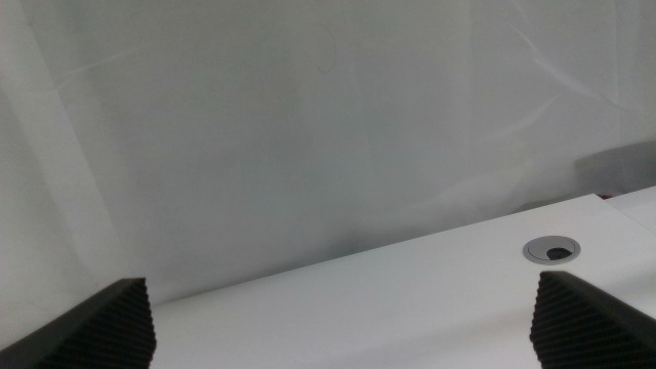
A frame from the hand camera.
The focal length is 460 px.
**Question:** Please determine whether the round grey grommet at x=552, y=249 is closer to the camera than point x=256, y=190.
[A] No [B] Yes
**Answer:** B

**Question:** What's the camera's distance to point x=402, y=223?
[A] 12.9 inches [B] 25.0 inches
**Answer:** B

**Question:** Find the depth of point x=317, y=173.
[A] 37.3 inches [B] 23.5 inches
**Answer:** B

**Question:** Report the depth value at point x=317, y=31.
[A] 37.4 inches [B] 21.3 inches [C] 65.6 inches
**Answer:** B

